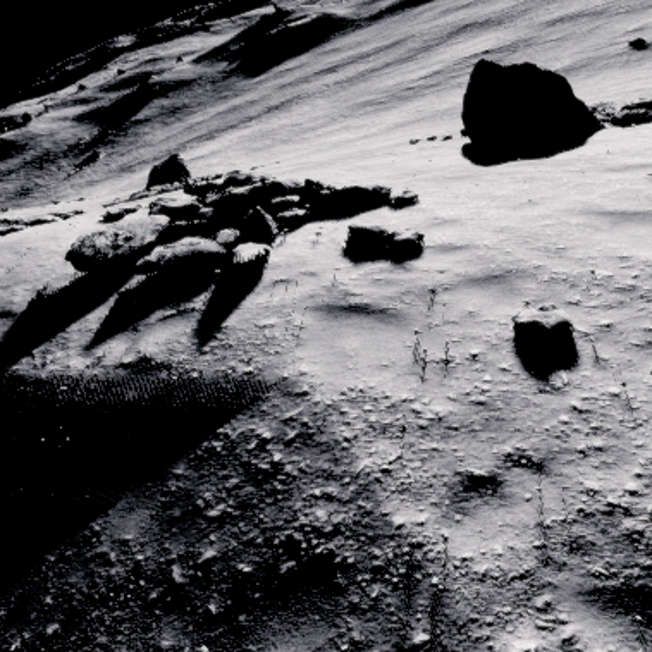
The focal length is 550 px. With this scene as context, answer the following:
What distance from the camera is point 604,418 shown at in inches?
170

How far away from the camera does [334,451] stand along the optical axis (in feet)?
15.2

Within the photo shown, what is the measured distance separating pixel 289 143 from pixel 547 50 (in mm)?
23764

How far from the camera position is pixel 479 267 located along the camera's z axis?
6.78 metres

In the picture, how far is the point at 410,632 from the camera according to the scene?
3453 mm

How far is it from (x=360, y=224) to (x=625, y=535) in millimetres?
5637

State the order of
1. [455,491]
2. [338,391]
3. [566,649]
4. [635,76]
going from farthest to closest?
[635,76], [338,391], [455,491], [566,649]

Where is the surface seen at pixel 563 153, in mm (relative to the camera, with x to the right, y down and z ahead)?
(5186, -3771, 11426)

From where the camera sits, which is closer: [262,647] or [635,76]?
[262,647]

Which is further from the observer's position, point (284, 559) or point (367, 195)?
point (367, 195)

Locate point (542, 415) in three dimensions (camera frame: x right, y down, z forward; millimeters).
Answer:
(1745, 697, 4463)

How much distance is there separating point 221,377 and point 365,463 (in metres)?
2.05

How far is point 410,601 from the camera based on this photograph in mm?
3569

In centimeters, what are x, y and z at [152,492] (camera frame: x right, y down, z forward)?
(-153, 144, 517)

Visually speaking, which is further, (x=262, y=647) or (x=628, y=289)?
(x=628, y=289)

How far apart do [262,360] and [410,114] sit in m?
39.2

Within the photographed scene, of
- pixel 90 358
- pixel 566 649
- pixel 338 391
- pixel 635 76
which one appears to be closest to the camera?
pixel 566 649

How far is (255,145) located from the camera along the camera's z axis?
5144 cm

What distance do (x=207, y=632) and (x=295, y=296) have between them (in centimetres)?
381

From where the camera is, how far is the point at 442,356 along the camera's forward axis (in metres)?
5.32

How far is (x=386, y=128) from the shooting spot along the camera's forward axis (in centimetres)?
3787

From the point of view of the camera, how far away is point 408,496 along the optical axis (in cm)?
409

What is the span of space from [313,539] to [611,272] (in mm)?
4433
